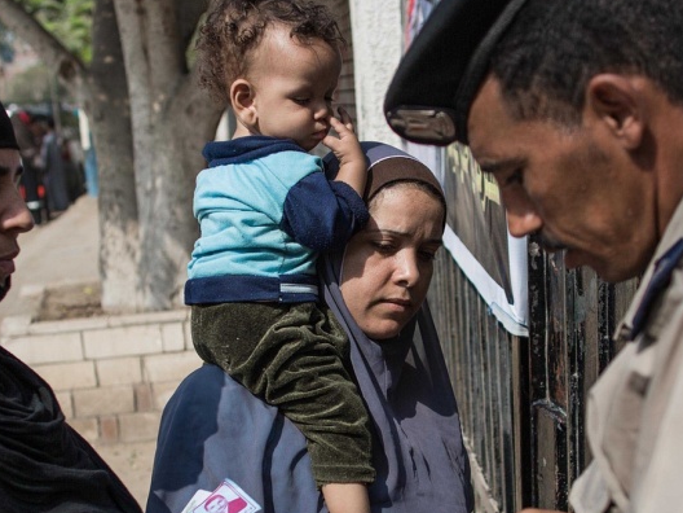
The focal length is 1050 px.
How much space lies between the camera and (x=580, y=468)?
2.57 meters

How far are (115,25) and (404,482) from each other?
699 centimetres

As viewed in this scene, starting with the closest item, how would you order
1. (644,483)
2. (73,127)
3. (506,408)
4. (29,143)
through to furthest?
1. (644,483)
2. (506,408)
3. (29,143)
4. (73,127)

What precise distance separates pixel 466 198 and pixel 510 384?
26.7 inches

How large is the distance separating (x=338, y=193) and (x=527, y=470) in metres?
1.26

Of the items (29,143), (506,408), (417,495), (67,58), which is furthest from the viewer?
(29,143)

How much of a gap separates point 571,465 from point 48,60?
674cm

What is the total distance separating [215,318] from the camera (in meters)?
2.20

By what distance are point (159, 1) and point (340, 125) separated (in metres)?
5.57

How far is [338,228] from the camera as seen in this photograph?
2.14 meters

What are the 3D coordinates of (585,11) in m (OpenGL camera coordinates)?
(0.26, 0.27, -1.18)

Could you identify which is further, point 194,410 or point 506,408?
point 506,408

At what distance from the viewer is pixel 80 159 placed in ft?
96.6

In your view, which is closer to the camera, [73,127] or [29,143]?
[29,143]

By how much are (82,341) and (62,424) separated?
5110 mm

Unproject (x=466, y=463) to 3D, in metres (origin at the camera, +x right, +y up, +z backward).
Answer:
(0.27, -0.46, -2.33)

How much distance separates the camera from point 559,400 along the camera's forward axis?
102 inches

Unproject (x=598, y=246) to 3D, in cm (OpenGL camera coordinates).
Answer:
(30, 1, -128)

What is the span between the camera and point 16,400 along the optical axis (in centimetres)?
184

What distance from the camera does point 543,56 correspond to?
1.20 meters

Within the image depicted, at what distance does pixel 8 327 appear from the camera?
7217 millimetres

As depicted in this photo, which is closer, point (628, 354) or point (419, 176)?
point (628, 354)

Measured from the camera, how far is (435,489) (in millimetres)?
2209
